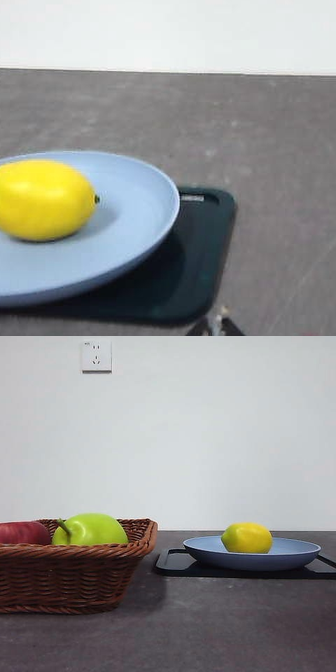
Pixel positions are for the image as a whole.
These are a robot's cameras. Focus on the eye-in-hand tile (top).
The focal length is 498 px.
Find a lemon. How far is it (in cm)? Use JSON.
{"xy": [37, 199], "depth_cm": 33.1}
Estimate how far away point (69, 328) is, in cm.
30.1
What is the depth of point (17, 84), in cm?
69.5
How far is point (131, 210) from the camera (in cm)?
38.6
